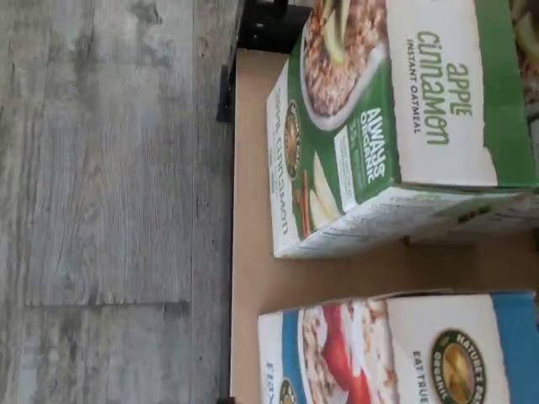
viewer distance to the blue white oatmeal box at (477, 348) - 0.180 metres
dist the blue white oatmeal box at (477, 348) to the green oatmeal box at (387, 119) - 0.090 metres
